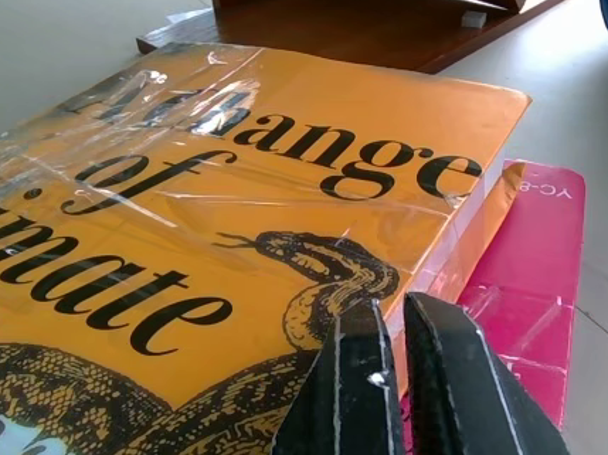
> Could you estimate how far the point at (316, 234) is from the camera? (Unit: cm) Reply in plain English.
The depth is 13.3cm.
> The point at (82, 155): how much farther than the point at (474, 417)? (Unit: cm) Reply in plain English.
Approximately 11.8cm.
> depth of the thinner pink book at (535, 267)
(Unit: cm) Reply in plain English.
It's about 16.2cm away.
